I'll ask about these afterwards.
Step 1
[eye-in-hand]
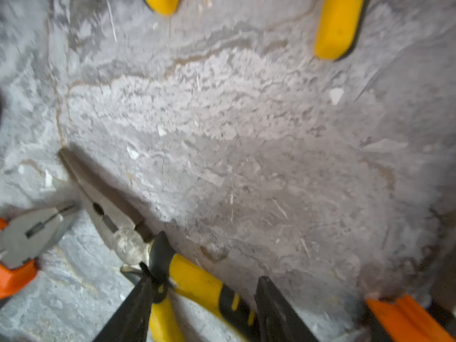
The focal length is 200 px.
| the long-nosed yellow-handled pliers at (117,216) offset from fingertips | 4.6 cm to the left / 2.6 cm up / 1.9 cm forward |
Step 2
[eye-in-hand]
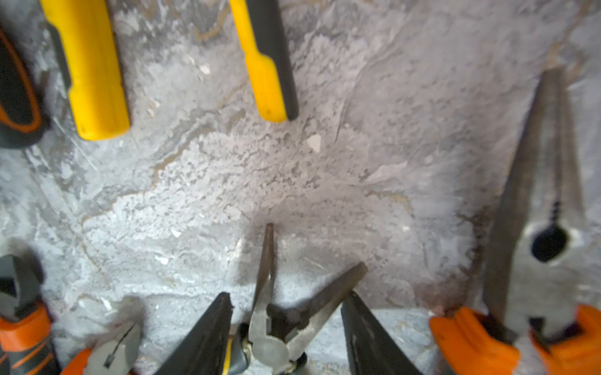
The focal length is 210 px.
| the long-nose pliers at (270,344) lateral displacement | 0.9 cm to the left |
